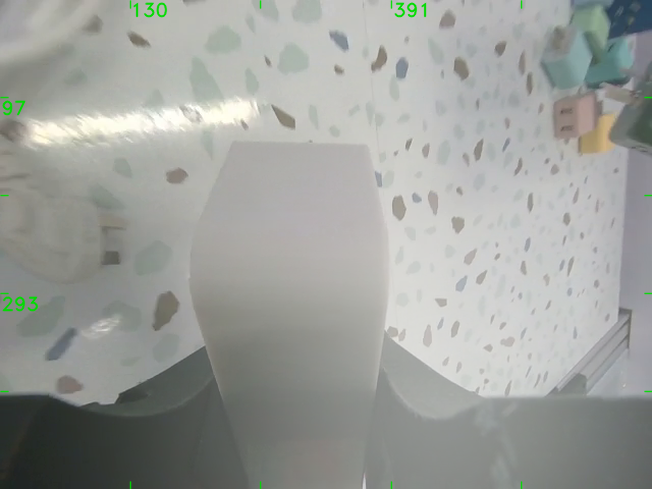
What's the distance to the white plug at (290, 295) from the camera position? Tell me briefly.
Roughly 6.5 cm.
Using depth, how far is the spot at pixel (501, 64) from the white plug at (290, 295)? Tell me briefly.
That's roughly 37.5 cm.
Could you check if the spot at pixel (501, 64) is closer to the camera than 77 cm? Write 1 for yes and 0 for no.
1
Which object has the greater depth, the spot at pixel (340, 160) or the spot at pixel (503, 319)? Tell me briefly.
It's the spot at pixel (503, 319).
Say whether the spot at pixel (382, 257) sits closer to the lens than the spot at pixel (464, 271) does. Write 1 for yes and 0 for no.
1
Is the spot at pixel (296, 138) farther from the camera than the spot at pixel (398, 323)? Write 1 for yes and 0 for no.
0
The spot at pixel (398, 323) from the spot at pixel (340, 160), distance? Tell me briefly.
That's roughly 24.9 cm.
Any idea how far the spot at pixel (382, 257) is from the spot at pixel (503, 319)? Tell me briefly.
It's about 40.3 cm.
